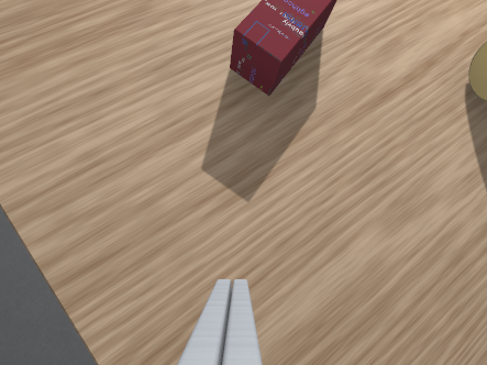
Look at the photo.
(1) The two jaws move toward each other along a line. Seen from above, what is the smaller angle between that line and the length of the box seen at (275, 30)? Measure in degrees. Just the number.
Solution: 57
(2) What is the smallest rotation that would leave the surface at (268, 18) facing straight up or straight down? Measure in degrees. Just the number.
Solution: 0
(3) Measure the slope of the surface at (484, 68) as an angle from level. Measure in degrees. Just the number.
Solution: 90
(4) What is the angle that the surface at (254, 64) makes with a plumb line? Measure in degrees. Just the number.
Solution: 0
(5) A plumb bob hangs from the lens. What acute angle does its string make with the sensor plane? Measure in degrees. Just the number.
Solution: 72
